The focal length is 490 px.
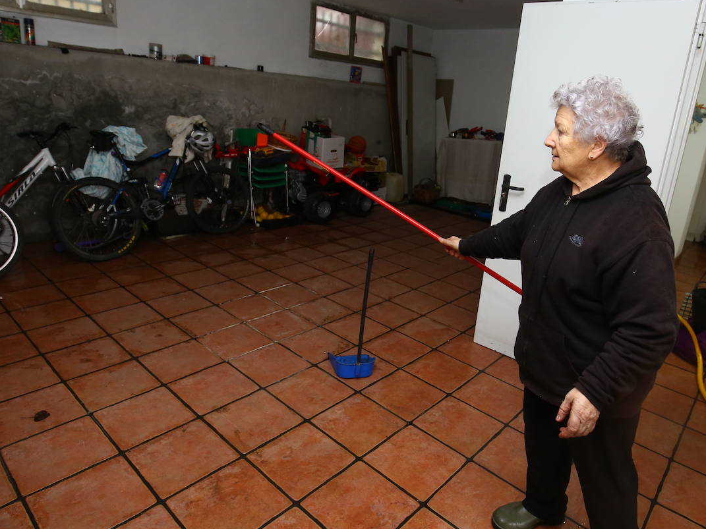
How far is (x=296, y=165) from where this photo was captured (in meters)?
5.68

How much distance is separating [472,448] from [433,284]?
6.91ft

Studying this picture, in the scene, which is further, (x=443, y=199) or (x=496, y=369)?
(x=443, y=199)

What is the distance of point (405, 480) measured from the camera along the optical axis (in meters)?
2.02

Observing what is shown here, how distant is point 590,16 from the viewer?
2.47 meters

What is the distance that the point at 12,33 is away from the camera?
3759 mm

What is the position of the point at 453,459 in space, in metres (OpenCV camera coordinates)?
(0.45, 0.87, 2.17)

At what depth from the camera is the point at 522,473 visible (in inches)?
83.6

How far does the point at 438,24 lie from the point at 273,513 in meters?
7.44

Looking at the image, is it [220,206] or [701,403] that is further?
[220,206]

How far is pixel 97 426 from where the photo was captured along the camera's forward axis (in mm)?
2137

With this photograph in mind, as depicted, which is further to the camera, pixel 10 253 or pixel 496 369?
pixel 10 253

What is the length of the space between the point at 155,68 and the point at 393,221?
10.5ft

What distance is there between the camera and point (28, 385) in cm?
237

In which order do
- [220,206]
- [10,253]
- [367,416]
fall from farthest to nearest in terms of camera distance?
[220,206]
[10,253]
[367,416]

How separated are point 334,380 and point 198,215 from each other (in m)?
2.88

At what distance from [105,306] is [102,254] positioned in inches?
39.1

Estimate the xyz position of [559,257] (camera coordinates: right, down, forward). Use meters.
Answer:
(0.56, -0.02, 1.36)

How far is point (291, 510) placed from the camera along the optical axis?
1811mm

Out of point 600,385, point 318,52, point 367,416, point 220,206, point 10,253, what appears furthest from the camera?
point 318,52

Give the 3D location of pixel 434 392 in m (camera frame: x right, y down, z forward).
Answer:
(0.44, 0.70, 2.66)

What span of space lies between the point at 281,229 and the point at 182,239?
1.13m

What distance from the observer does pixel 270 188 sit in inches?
215
